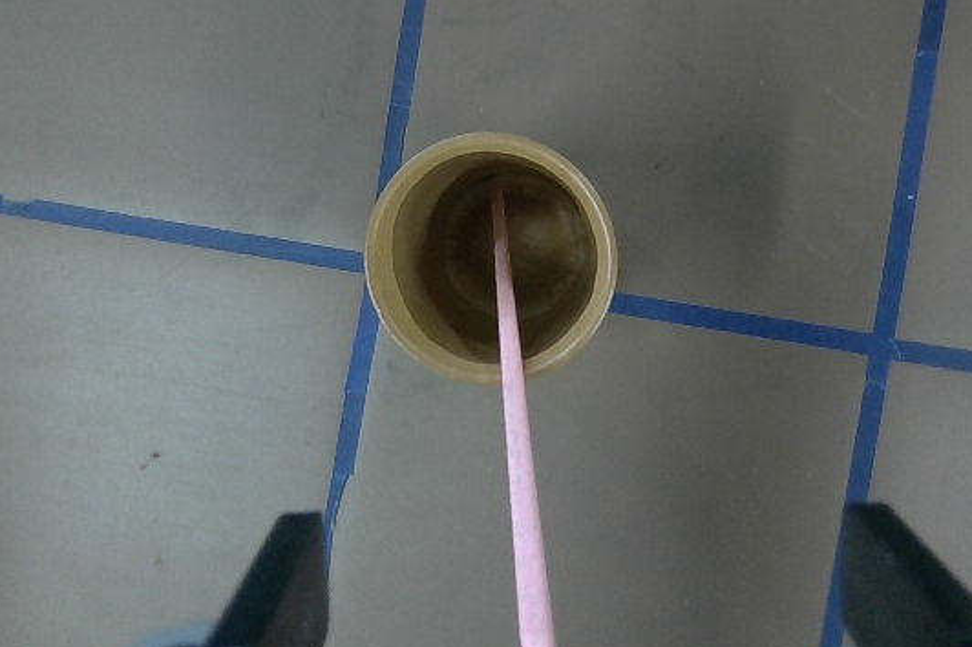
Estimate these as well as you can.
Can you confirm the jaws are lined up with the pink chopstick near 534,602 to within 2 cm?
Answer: no
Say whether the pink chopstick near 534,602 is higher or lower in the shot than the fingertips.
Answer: lower
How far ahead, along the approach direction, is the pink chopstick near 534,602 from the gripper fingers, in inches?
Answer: 1.5 in
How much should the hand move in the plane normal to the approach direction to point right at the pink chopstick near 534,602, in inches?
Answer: 0.3 in to the left and 1.4 in down
